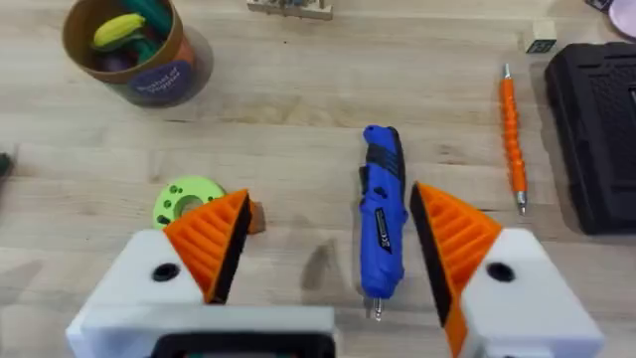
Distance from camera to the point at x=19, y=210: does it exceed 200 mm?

Yes

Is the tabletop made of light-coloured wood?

Yes, the tabletop is light-coloured wood.

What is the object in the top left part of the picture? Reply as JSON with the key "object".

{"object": "brown bucket"}

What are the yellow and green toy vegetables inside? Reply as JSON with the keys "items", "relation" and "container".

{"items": "toy vegetables", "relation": "in", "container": "bucket"}

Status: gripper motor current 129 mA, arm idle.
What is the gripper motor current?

129 mA

